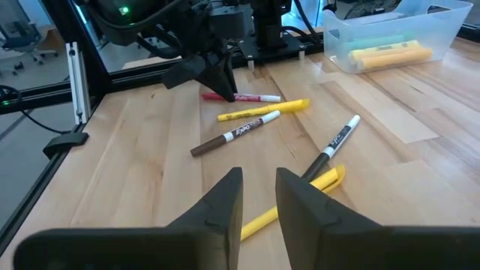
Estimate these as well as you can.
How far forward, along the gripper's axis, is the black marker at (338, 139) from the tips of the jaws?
Estimated 169mm.

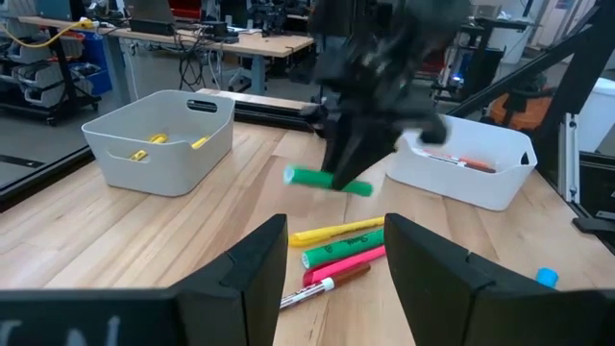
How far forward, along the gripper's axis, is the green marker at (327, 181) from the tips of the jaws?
Estimated 201mm.

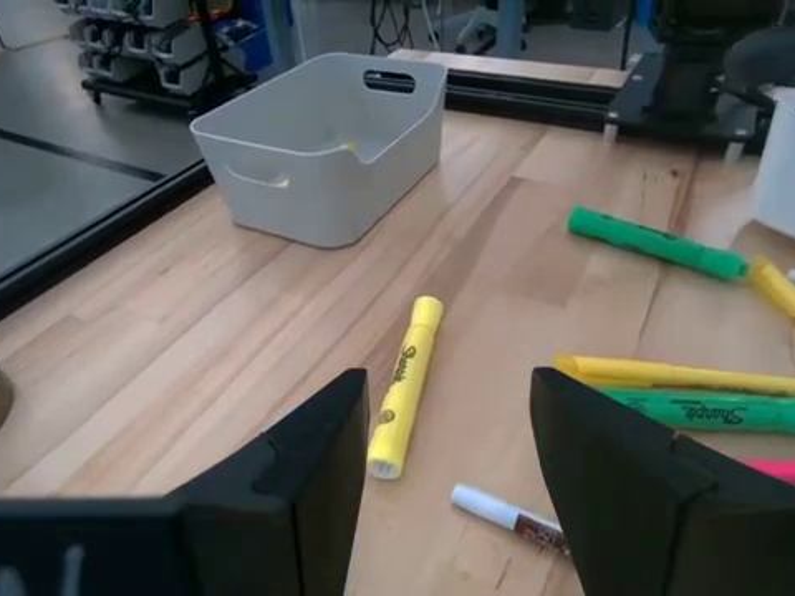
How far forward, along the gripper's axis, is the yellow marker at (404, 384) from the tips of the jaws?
Estimated 153mm.

